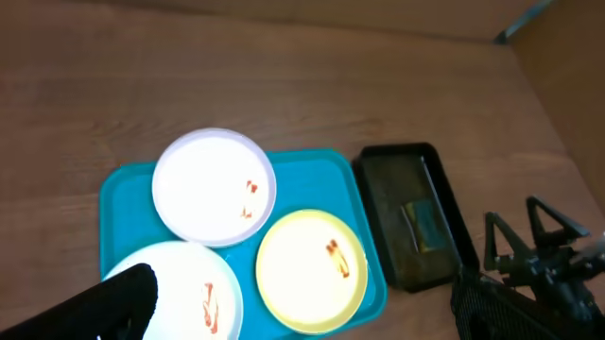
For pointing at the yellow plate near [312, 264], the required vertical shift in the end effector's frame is down.
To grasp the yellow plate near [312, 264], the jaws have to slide right.
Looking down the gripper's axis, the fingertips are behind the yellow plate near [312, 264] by 312 millimetres.
